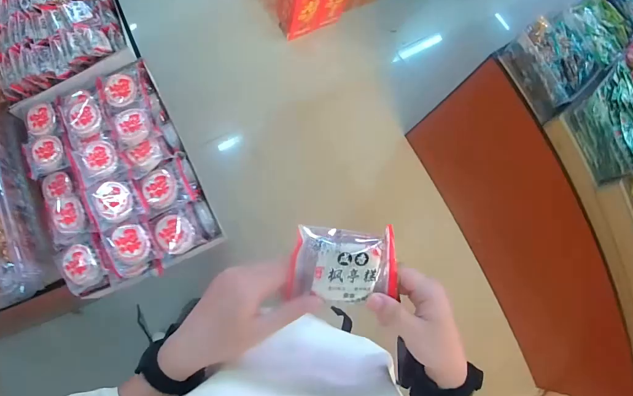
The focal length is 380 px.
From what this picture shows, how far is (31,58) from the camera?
47.5 cm

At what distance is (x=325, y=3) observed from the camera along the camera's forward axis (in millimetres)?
1550

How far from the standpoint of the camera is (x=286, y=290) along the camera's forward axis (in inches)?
12.14

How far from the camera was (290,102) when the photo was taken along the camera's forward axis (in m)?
2.267

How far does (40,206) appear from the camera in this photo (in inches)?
20.21

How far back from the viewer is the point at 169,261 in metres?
0.540

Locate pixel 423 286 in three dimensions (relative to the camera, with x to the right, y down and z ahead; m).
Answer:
(0.093, 0.079, 0.313)

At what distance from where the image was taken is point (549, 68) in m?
0.900

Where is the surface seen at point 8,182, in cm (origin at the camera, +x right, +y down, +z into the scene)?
(-46.2, 0.0, 43.3)

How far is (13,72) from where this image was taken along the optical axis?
1.530 feet

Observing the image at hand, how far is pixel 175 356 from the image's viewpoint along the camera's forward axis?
27.8 cm
